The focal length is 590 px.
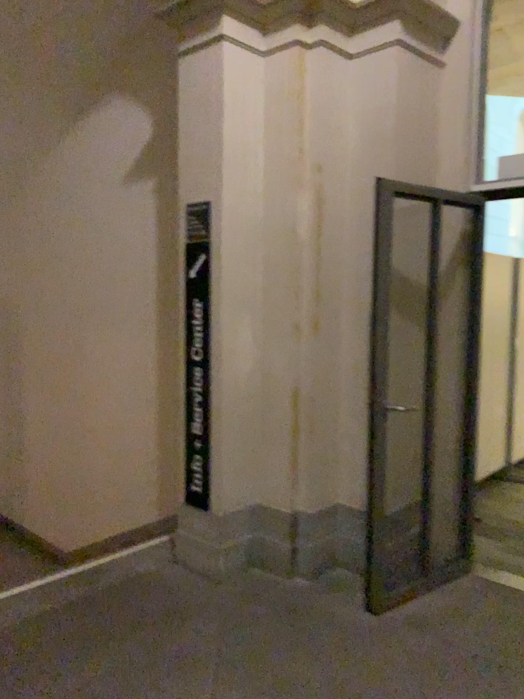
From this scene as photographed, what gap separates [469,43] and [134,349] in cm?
291

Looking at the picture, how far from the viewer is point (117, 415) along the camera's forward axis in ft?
14.8

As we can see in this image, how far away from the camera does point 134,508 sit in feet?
14.6

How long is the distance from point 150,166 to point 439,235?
2.03m

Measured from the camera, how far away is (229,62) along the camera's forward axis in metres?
3.12

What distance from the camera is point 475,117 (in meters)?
3.30

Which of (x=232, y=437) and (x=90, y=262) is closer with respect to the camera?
(x=232, y=437)

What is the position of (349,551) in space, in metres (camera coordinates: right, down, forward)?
(0.50, 1.18, 3.39)

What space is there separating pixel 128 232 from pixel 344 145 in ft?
6.03

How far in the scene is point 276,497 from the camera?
3.36 meters

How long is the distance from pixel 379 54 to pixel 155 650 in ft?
10.3

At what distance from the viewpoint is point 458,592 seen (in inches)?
123

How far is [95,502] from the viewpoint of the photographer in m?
4.69

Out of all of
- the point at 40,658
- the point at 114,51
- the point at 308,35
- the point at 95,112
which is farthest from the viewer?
the point at 95,112

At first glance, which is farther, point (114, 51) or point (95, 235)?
point (95, 235)

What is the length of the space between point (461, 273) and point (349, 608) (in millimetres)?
1931

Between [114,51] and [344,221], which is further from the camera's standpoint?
[114,51]

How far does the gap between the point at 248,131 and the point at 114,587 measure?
8.42 ft

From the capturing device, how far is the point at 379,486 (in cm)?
292

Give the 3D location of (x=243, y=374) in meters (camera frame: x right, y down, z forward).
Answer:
(-0.11, 0.15, 3.31)

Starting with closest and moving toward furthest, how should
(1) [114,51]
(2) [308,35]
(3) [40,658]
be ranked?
(3) [40,658] → (2) [308,35] → (1) [114,51]

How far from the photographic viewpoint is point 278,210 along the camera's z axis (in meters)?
3.22

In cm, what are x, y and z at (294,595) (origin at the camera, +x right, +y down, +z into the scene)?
(17, 130, 308)
